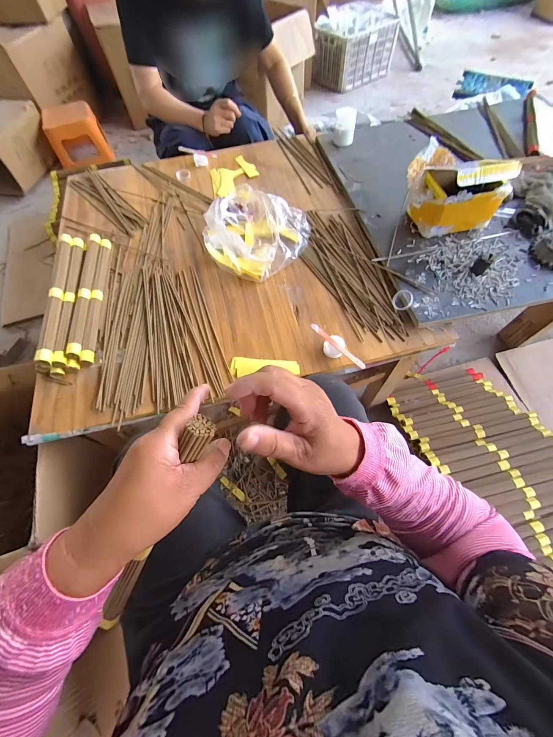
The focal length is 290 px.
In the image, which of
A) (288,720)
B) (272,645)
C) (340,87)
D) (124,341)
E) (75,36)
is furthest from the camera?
(340,87)

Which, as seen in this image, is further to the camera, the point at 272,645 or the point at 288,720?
the point at 272,645

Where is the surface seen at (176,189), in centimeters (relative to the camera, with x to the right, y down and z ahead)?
(-26.3, -47.2, 76.5)

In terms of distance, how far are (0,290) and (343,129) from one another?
1.447 m

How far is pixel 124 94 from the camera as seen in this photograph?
1.630m

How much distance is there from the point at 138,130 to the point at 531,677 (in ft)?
8.177

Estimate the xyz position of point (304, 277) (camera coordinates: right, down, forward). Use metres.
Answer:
(0.059, -0.195, 0.615)

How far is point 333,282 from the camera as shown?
602 mm

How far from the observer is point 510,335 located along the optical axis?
0.977 metres

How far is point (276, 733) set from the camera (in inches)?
5.58

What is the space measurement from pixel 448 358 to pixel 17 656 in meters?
1.145

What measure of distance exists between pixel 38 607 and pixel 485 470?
0.815 metres

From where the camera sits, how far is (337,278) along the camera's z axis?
60.7 cm

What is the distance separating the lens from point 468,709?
0.143 metres

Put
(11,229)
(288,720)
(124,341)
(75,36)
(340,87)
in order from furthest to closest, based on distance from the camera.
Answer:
(340,87) > (75,36) > (11,229) > (124,341) > (288,720)

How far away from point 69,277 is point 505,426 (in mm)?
1111

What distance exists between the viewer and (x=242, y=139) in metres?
0.905

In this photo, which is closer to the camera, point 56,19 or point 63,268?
point 63,268

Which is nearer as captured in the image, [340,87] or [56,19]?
[56,19]

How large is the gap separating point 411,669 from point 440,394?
2.702ft

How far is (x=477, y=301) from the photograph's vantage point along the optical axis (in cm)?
54.4

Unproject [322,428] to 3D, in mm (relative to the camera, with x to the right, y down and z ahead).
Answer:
(34, 45, 215)

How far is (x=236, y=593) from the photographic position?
0.243 metres
